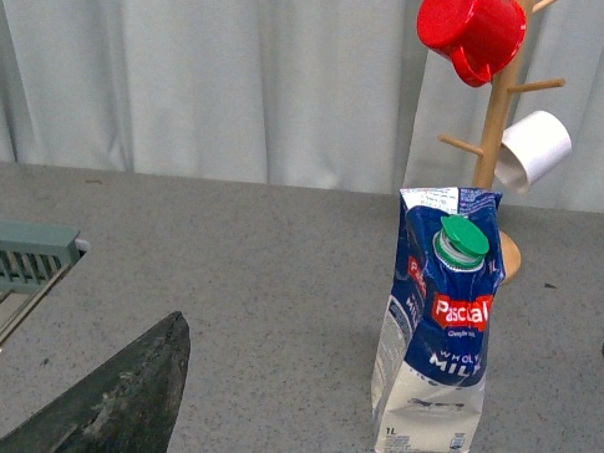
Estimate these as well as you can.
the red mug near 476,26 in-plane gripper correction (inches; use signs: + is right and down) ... 3.8, -0.7
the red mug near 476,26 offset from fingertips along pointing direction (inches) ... 14.1
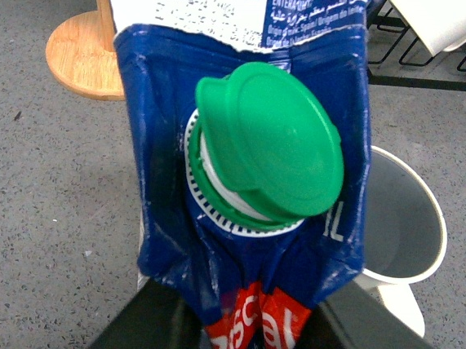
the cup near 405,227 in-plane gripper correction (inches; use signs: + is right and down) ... 4.4, 2.5
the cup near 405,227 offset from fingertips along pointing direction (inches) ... 2.8
